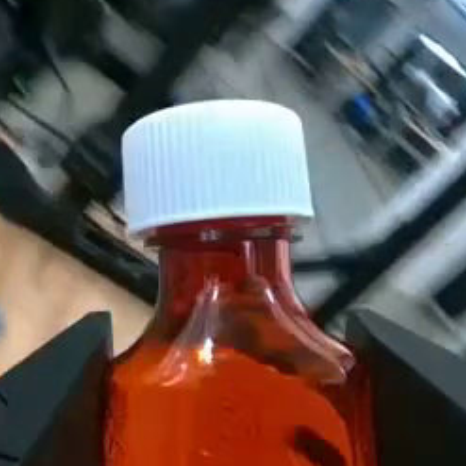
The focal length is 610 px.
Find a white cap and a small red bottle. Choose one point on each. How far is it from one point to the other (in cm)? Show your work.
White cap: pixel (214, 151), depth: about 8.9 cm
Small red bottle: pixel (238, 444), depth: about 8.1 cm
Gap in the image plane: about 4.0 cm
Depth gap = 8.9 - 8.1 = 0.8 cm
Straight-line distance = sqrt(gap in the image plane^2 + depth gap^2) = sqrt(4.0^2 + 0.8^2) = 4.1 cm
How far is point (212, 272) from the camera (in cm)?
9.0
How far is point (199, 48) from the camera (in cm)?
65.3
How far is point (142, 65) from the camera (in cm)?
67.6
